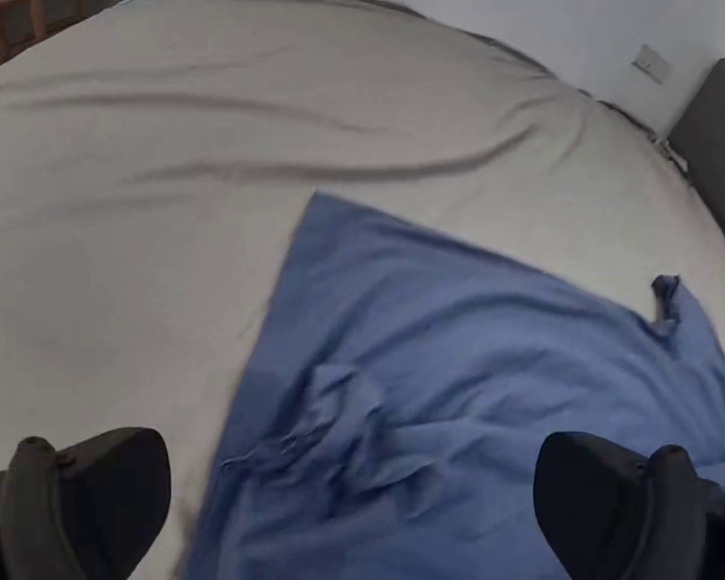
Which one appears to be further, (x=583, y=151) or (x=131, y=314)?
(x=583, y=151)

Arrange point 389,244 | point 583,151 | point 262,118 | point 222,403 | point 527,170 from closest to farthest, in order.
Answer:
point 222,403 < point 389,244 < point 262,118 < point 527,170 < point 583,151

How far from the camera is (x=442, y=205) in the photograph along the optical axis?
1.217 ft

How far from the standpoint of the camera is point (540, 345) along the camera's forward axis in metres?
0.297

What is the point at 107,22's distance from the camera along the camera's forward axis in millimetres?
509

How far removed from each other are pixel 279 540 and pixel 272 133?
15.07 inches

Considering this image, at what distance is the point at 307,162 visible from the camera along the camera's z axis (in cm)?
35.1

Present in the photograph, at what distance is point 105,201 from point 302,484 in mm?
287

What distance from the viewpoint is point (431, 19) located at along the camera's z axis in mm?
955

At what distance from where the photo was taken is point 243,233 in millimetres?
282

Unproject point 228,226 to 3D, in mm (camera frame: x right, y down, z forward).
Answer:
(-114, -53, 283)

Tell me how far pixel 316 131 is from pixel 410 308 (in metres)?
0.245

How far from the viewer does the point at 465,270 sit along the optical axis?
325 mm

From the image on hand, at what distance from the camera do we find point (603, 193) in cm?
52.2

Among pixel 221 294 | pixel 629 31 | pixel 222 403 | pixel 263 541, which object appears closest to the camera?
pixel 263 541

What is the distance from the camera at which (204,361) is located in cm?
21.9

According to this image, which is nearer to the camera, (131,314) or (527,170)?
(131,314)

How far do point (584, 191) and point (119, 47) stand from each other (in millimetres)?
859

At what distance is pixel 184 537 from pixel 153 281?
0.588 ft

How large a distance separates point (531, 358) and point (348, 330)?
16.3 centimetres

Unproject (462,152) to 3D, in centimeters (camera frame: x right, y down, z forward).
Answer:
(13.8, -18.7, 44.7)

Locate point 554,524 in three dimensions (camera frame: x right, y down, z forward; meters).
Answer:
(0.049, 0.061, 0.070)

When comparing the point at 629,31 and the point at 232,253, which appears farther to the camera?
the point at 629,31
